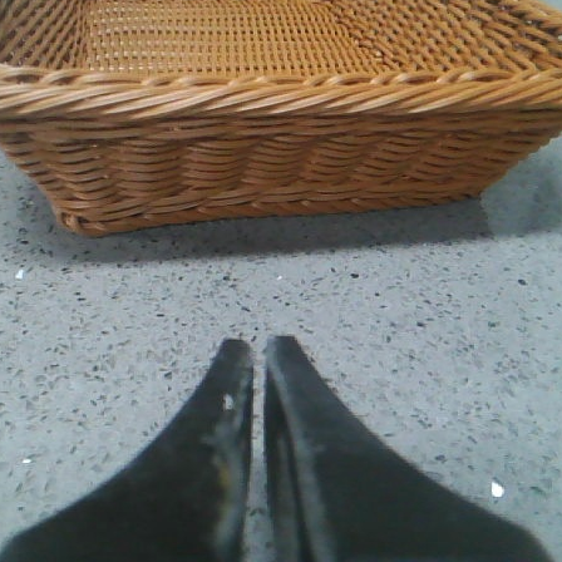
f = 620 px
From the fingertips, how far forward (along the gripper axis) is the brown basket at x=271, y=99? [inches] 3.2
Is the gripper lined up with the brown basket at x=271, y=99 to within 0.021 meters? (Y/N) N.
